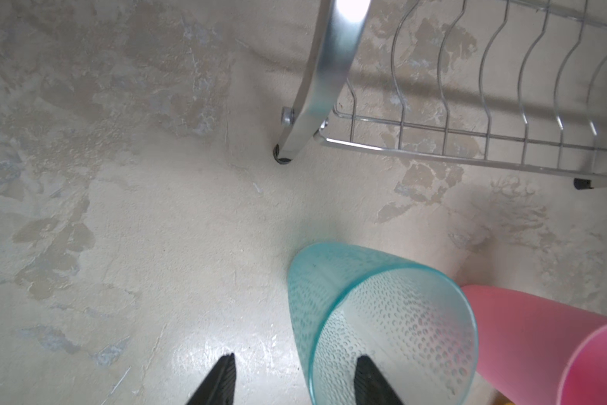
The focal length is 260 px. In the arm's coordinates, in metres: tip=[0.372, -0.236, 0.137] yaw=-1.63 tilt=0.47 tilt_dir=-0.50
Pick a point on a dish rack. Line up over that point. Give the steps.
Dish rack: at (589, 159)
Where the gripper would land: (260, 282)
Offset right in the image: about 0.336 m
Offset up in the image: about 0.103 m
Image right, in the arm's axes = (cos(yaw), sin(yaw)) = (cos(-1.63), sin(-1.63)) = (-0.059, -0.998)
Image up, in the arm's axes = (-sin(yaw), cos(yaw)) = (0.998, -0.059)
Move = offset right * image right + offset up * image up = 0.336 * (-0.059, -0.998) + 0.103 * (0.998, -0.059) = (0.083, -0.341) m
Target = tip + move = (0.372, -0.236) + (0.083, -0.341) = (0.455, -0.577) m
Distance to move = sqrt(0.083^2 + (-0.341)^2) = 0.351 m
Already lined up (within 0.02 m)? 0.351 >= 0.02, so no
